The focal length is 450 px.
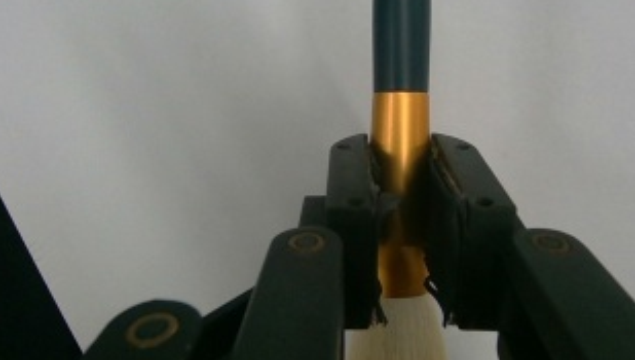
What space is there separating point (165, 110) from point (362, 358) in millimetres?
139

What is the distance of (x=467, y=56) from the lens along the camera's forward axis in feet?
0.527

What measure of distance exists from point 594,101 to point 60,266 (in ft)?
0.742

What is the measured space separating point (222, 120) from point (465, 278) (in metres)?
0.134

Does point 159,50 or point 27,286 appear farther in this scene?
point 27,286

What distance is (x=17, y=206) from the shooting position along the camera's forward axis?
0.672ft

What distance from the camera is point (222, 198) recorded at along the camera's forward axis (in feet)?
0.611

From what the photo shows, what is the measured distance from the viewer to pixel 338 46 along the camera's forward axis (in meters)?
0.171

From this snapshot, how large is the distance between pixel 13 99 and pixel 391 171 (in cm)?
18.5

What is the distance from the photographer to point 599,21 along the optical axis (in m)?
0.150

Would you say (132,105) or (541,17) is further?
(132,105)

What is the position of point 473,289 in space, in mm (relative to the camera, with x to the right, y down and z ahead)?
(26, 18, 72)

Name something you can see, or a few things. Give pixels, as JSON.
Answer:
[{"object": "brush", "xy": [401, 21]}]

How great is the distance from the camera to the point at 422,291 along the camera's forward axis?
0.088 metres

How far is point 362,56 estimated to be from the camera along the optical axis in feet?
0.554

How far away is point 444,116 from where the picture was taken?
165 millimetres

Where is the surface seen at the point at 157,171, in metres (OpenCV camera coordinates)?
(-0.065, -0.004, 0.191)

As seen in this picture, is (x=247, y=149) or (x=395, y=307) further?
(x=247, y=149)
